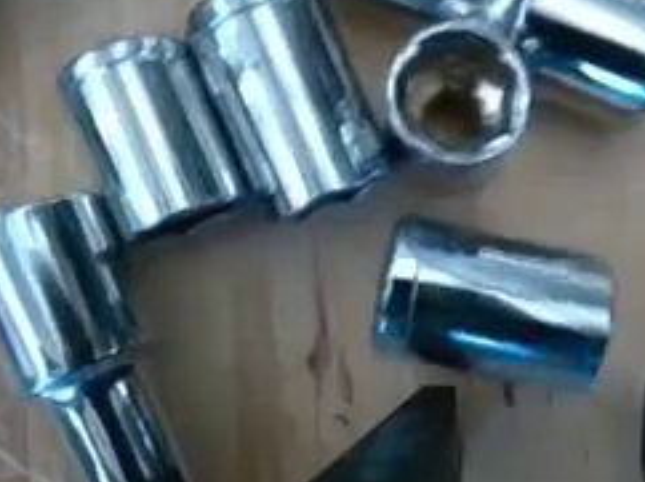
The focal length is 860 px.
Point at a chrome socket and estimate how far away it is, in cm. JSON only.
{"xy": [494, 312], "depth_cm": 9.1}
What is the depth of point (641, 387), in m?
0.106
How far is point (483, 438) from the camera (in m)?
0.103
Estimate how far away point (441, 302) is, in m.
0.091
